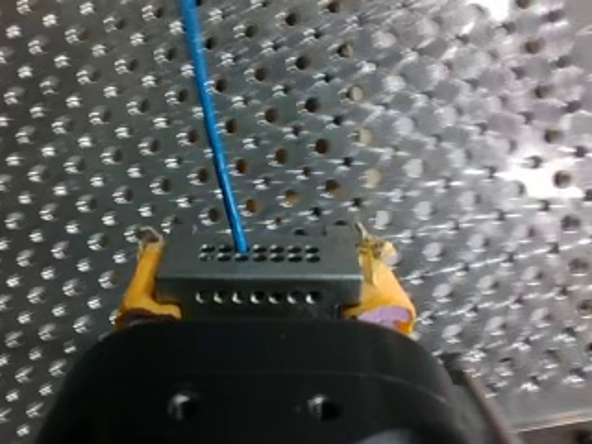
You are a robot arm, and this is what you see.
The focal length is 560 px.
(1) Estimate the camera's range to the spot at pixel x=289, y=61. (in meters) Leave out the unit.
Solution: 0.272
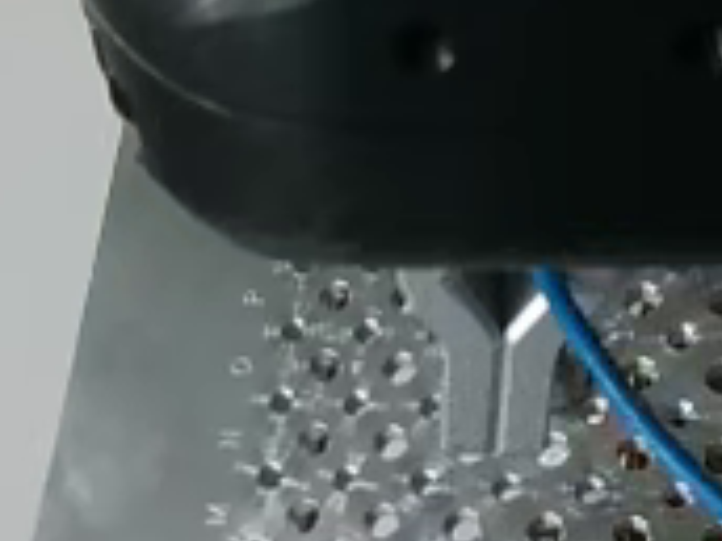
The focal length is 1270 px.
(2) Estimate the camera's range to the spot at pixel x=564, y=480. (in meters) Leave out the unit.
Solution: 0.302
